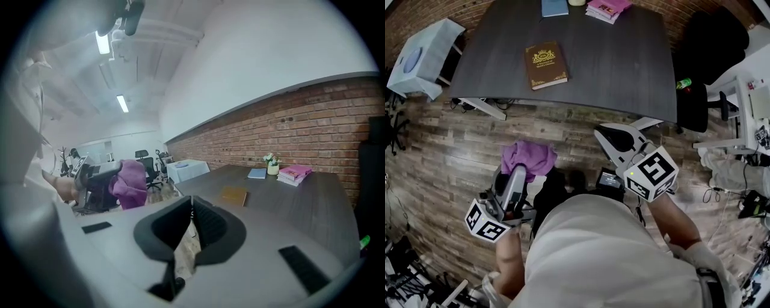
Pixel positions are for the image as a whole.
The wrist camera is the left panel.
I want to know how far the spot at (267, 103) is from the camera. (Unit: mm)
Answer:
Approx. 646 mm.
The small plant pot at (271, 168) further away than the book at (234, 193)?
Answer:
Yes.
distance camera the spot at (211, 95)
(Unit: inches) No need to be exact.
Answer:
Approx. 43 in.
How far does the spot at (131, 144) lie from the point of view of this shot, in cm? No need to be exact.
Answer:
Approx. 362 cm.
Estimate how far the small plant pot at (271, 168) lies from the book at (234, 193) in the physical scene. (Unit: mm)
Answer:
Approx. 463 mm.
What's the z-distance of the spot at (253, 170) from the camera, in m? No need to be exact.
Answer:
Approx. 0.78 m.
